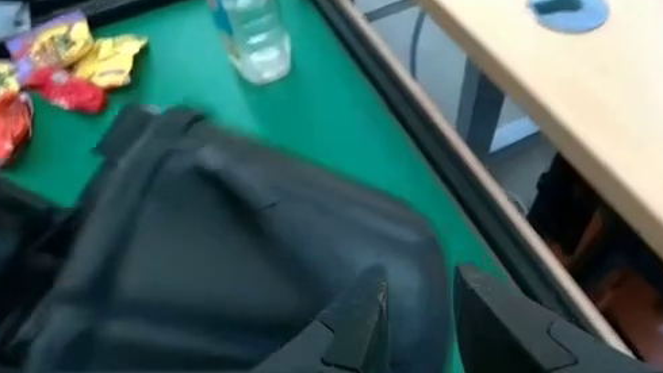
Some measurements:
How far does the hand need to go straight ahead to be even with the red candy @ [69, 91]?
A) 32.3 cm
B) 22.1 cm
A) 32.3 cm
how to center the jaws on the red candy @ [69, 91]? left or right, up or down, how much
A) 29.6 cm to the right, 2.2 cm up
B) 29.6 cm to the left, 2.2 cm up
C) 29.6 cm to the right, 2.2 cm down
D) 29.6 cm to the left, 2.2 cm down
B) 29.6 cm to the left, 2.2 cm up
